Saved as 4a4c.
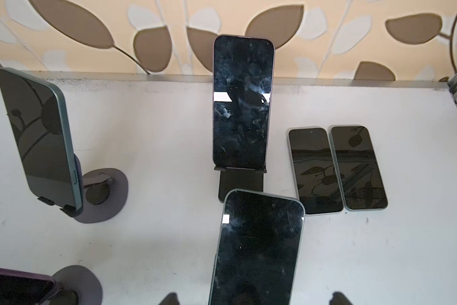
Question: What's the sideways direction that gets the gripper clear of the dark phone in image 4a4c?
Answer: left

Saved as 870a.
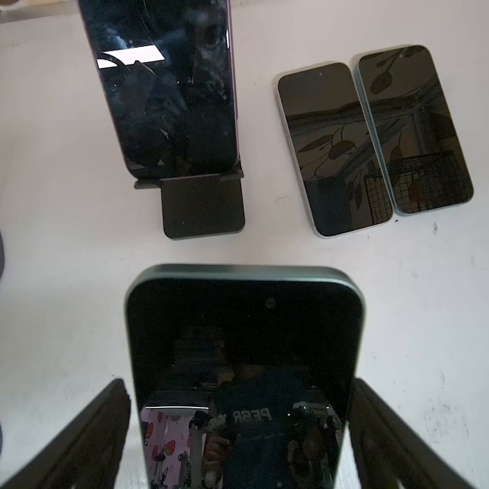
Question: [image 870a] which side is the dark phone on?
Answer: left

